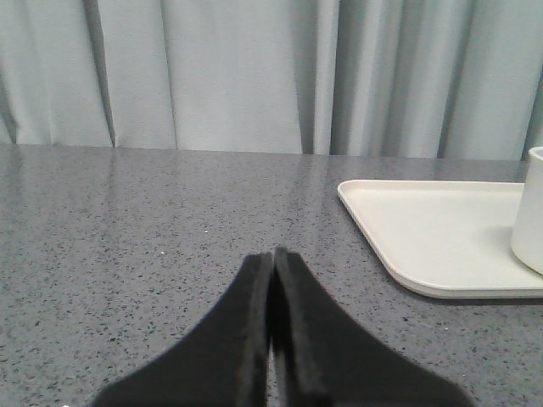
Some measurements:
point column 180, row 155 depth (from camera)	58.1cm
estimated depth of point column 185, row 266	30.7cm
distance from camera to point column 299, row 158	60.2cm
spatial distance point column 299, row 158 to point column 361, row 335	53.5cm
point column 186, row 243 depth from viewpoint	34.0cm
